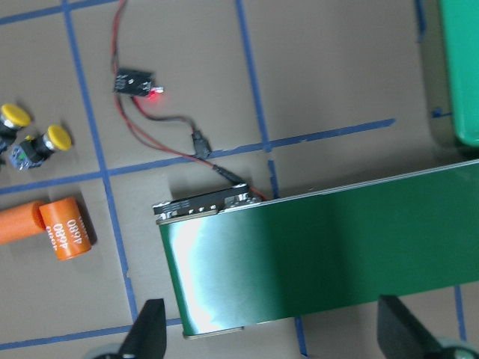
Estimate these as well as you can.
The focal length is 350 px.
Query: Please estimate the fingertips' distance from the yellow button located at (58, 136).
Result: around 43.3 centimeters
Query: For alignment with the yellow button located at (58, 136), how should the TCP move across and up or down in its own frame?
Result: left: 26.8 centimeters and up: 8.2 centimeters
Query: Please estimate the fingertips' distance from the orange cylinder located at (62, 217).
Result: around 40.7 centimeters
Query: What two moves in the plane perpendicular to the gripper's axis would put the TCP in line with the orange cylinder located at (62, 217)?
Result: left: 26.0 centimeters and down: 2.8 centimeters
